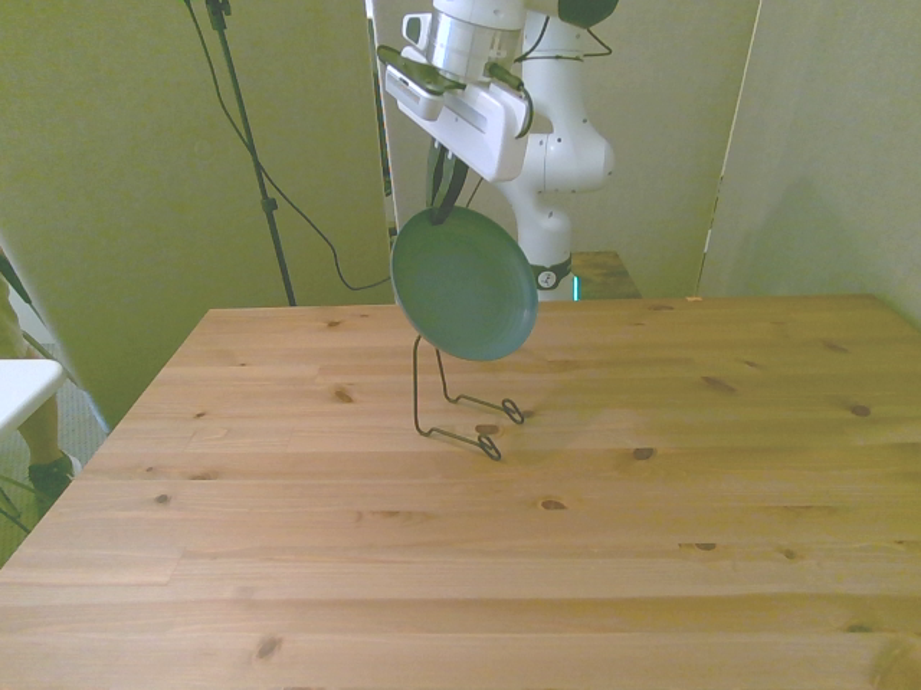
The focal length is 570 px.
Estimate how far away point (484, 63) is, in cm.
52.8
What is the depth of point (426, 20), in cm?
54.5
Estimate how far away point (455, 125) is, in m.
0.579
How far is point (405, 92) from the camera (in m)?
0.638
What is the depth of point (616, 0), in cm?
56.1
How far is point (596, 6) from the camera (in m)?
0.555
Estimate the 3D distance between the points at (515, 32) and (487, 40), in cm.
3.5
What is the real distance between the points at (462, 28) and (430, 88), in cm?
9.9
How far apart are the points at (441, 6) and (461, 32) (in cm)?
3.1
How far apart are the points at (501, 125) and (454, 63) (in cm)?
7.5
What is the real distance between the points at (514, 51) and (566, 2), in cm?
7.8
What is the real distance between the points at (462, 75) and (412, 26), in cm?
9.5
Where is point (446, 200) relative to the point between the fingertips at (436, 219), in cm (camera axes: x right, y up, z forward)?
1.3, 1.5, -2.9
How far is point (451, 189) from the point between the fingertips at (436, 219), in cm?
5.1
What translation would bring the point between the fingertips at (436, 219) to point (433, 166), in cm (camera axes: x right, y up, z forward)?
-0.2, 5.1, -4.2
